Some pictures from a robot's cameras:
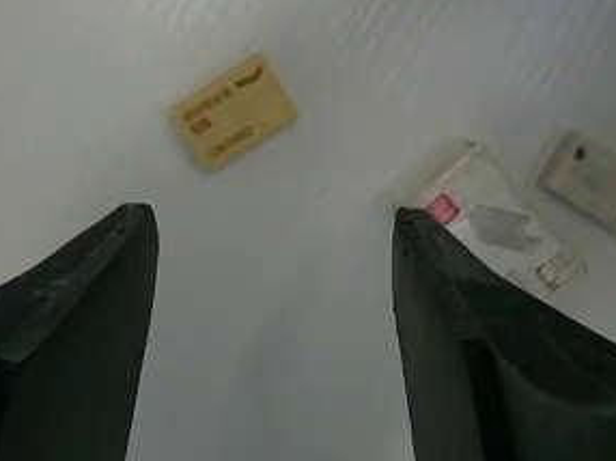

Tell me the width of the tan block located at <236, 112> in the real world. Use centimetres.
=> 2 centimeters
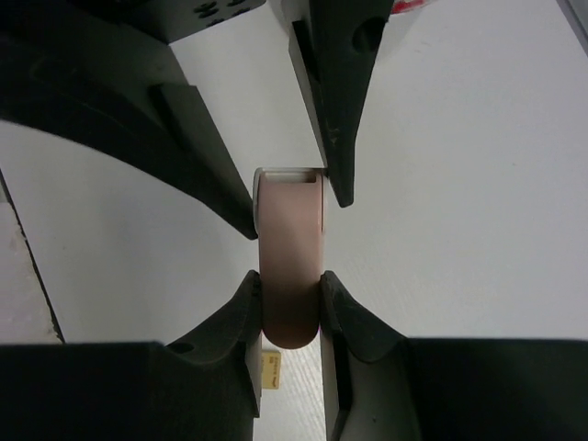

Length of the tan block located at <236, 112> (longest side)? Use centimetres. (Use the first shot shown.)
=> 3 centimeters
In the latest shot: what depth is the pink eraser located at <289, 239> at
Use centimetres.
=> 12 centimeters
